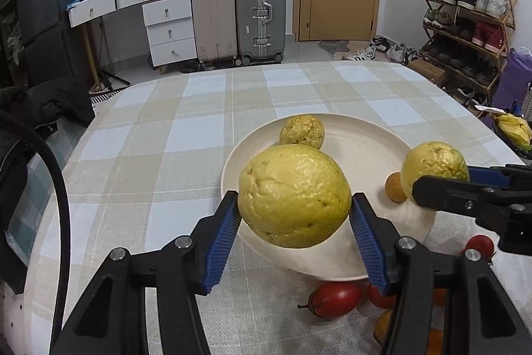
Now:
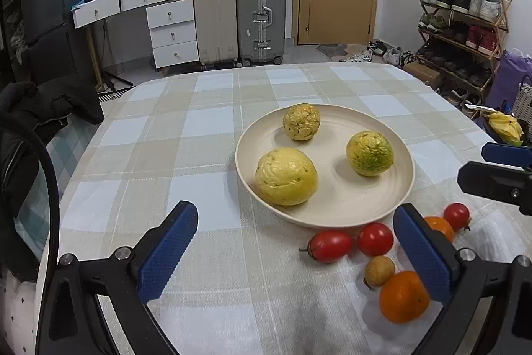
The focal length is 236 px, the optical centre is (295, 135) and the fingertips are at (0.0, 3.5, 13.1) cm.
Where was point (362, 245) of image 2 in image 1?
[373, 295]
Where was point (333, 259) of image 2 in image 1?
[339, 315]
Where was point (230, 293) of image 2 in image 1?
[217, 349]
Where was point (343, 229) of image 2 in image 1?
[352, 281]
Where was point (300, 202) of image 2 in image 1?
[299, 242]
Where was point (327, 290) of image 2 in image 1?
[330, 346]
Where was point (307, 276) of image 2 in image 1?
[307, 333]
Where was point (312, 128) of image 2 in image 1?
[315, 145]
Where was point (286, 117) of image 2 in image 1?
[283, 132]
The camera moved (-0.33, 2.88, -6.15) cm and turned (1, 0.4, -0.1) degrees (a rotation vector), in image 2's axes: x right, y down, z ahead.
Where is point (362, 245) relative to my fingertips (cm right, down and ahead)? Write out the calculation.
Match in image 1: (373, 295)
Lens distortion: too large to triangulate
Depth by eye: about 22.0 cm
Right of the camera: about 7.0 cm
Down from the camera: about 11.5 cm
From the fingertips = (right, down, depth) - fingertips = (7.0, 11.5, 22.0) - (0.0, 3.5, 13.1) = (7.0, 8.0, 8.9) cm
Between the fingers? no
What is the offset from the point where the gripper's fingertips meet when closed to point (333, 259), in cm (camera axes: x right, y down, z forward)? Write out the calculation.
Match in image 1: (339, 315)
Lens distortion: too large to triangulate
Depth by eye: about 21.3 cm
Right of the camera: about 3.9 cm
Down from the camera: about 12.6 cm
From the fingertips = (right, down, depth) - fingertips = (3.9, 12.6, 21.3) - (0.0, 3.5, 13.1) = (3.9, 9.1, 8.2) cm
Between the fingers? no
